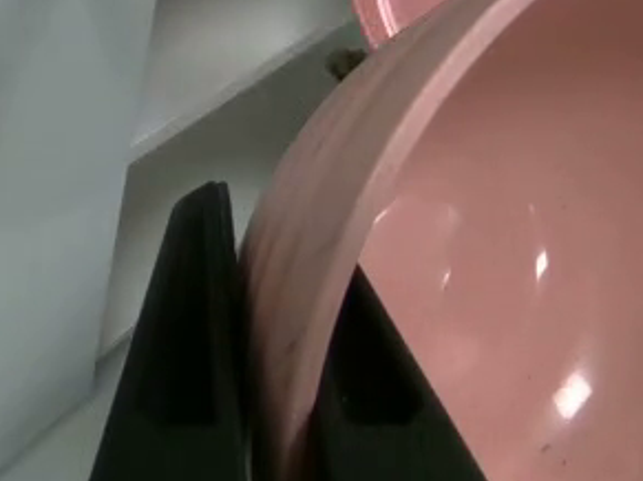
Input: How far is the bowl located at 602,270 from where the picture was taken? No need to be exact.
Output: about 17 centimeters
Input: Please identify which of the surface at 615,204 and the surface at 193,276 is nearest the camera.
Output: the surface at 193,276
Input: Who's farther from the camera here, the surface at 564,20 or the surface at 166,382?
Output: the surface at 564,20
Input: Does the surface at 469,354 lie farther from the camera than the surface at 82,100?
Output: no
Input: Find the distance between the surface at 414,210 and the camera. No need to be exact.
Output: about 16 centimeters
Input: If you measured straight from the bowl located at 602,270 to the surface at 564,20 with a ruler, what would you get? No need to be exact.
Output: about 6 centimeters
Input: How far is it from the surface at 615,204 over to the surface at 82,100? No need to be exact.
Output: about 18 centimeters
